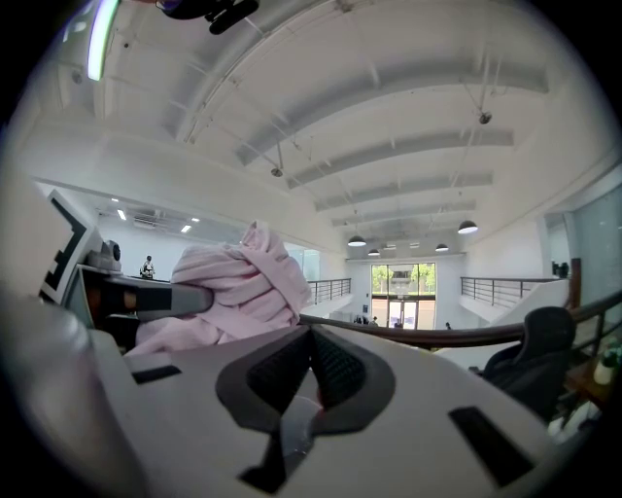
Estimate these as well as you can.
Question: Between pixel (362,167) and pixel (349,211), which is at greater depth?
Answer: pixel (349,211)

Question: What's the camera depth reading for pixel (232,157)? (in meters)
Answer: 2.48 m

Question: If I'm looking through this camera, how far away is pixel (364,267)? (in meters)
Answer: 6.59 m

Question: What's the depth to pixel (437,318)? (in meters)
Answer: 5.16 m

